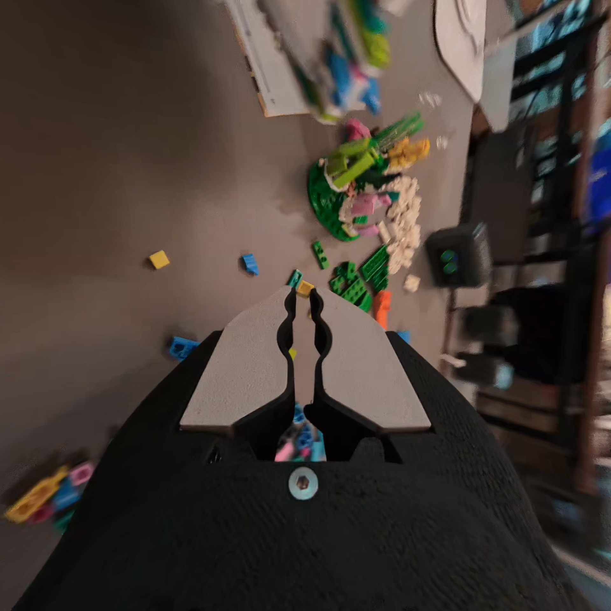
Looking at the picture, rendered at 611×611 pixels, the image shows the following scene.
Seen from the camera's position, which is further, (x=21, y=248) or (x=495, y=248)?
(x=495, y=248)

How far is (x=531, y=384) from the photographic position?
110.80 inches

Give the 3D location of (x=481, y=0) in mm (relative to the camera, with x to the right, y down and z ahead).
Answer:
(282, -490, 412)

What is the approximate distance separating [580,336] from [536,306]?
0.29 metres

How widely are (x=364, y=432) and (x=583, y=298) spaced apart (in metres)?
1.71

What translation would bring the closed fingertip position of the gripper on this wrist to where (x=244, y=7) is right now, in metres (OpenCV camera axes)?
(-0.041, -0.194, 0.030)

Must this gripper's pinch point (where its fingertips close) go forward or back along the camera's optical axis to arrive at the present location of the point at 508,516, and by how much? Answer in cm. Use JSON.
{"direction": "back", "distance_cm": 9.6}

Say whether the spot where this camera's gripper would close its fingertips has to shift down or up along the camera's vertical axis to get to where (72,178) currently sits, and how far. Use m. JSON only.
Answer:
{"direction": "up", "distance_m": 0.053}

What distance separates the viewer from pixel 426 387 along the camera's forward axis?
0.07 m

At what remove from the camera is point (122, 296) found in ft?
0.45

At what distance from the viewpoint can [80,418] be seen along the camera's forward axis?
0.425 feet

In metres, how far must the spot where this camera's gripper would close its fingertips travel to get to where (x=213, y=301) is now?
0.07

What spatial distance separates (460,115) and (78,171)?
500mm

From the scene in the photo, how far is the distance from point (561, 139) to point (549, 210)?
0.36 metres

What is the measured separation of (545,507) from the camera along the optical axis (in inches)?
109.52

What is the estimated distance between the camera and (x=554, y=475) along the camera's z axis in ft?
9.19

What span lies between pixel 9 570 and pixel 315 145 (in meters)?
0.31

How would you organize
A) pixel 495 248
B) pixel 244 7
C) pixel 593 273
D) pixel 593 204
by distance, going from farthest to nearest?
pixel 593 204
pixel 593 273
pixel 495 248
pixel 244 7

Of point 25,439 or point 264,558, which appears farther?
point 25,439

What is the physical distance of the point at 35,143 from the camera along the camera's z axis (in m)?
0.12

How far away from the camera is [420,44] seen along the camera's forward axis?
315 mm

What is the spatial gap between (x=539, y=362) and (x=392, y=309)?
1.48 metres

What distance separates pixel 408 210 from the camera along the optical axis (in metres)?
0.30

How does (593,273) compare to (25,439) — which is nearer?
(25,439)

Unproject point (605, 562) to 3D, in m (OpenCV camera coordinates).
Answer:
(2.796, 2.396, 2.390)

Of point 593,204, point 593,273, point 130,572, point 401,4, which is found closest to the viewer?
point 130,572

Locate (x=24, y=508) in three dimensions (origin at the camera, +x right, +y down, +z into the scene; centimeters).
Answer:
(-12.6, 9.1, 11.5)
